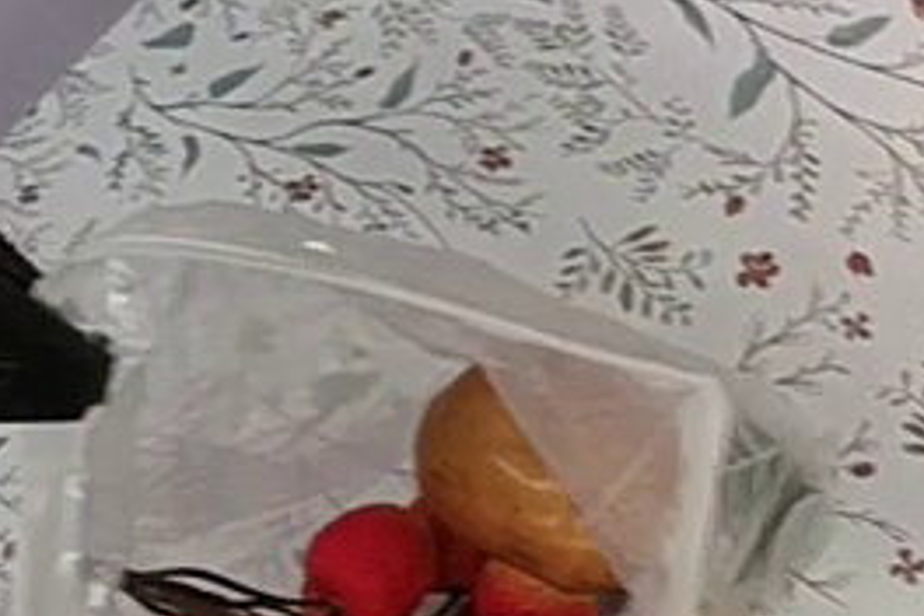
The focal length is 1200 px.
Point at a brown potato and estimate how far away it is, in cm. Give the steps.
Location: (488, 484)
Endpoints: (429, 406), (556, 587)
Span in pixels = √((556 - 429)² + (587 - 406)²) = 221 px
Physical span ≈ 6.2 cm
Depth = focal length · physical span / span in pixels = 1200 · 6.2 / 221 = 33.7 cm
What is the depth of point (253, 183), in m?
0.553
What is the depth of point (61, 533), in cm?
22.0
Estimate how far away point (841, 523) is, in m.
0.377
